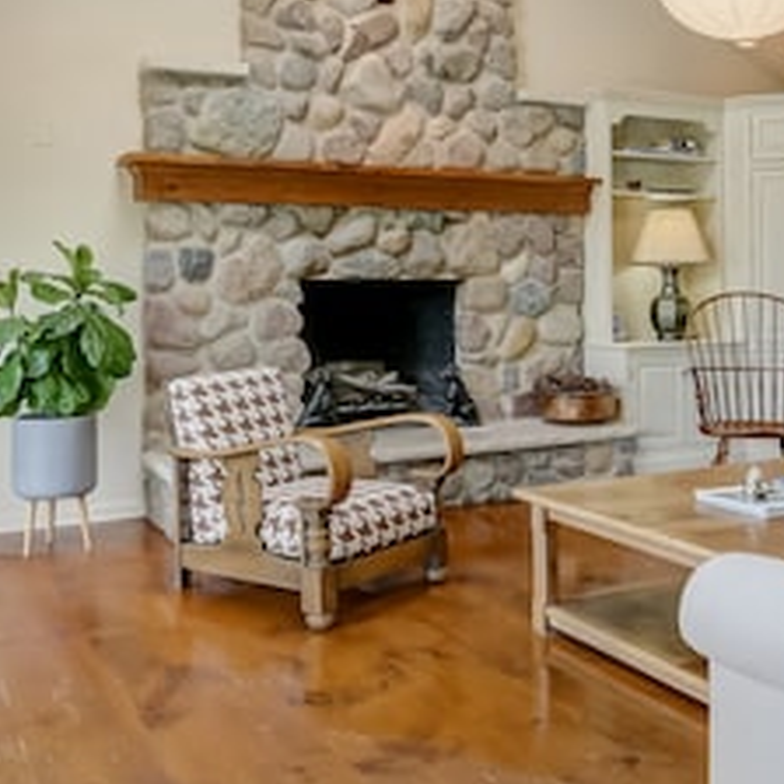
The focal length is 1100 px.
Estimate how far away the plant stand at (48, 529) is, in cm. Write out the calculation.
Edge pixels: (22, 538), (93, 538)
True size ≈ 30.7 cm
Apparent size = 93 - 22 = 71 px
Depth = focal length * true size / apparent size = 1100 * 30.7 / 71 = 475.6 cm
